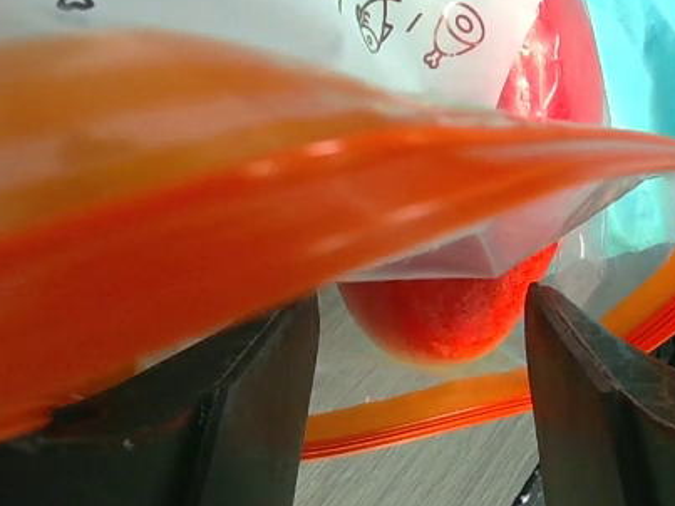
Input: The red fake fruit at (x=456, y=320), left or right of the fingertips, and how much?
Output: Right by 0.9 cm.
